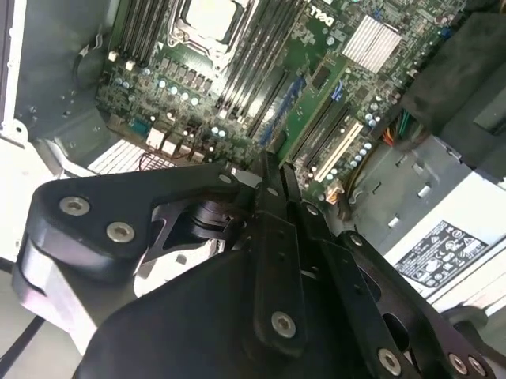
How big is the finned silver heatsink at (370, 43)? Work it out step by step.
Actual size ~ 4.2 cm
Edge pixels: (354, 33), (389, 55)
Apparent size = sqrt((389 - 354)**2 + (55 - 33)**2) = 41 px
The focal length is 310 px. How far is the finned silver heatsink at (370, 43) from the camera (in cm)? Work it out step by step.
Depth = focal length * actual size / apparent size = 310 * 4.2 / 41 = 31.8 cm
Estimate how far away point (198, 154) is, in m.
0.387
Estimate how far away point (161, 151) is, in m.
0.375
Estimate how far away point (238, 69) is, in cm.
34.5
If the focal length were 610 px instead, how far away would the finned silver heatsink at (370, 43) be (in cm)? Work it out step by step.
Depth = focal length * actual size / apparent size = 610 * 4.2 / 41 = 62.5 cm
